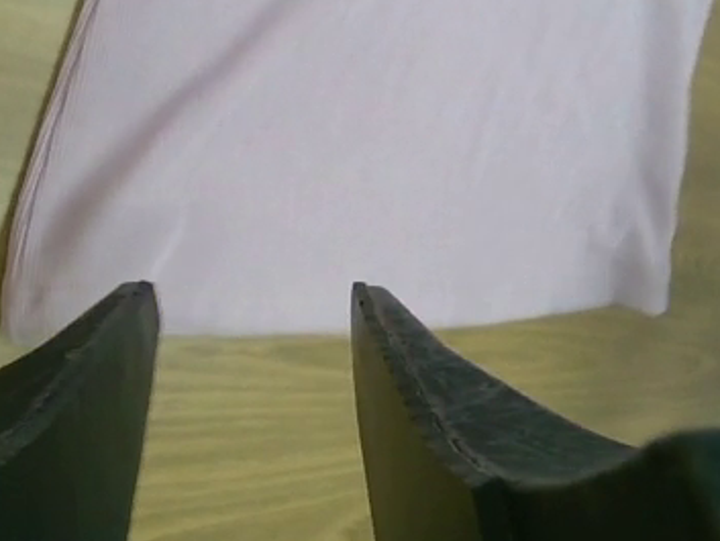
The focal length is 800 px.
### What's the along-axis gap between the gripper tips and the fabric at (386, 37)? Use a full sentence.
The approach depth from the fingertips to the fabric at (386, 37) is about 175 mm.

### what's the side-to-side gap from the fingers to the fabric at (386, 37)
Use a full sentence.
The sideways correction needed to align the end effector with the fabric at (386, 37) is 47 mm to the right.

